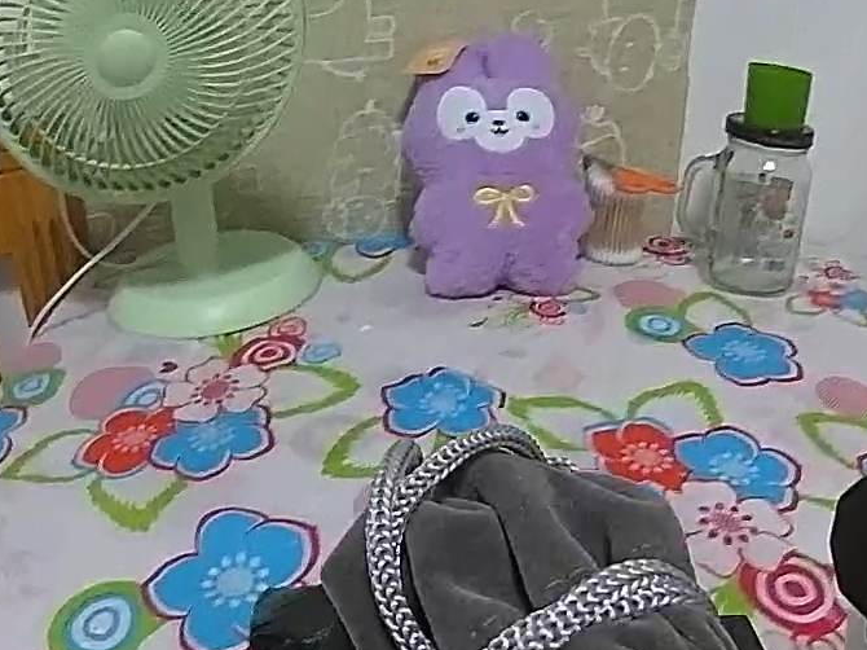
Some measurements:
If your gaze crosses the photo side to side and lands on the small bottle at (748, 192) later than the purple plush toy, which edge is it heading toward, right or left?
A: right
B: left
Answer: A
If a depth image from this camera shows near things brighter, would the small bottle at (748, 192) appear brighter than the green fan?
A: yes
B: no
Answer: B
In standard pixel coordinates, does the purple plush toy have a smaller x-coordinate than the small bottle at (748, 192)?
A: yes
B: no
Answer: A
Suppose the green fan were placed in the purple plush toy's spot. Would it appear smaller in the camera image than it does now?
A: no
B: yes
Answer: B
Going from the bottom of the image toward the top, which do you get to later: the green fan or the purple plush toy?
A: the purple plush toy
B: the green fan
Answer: B
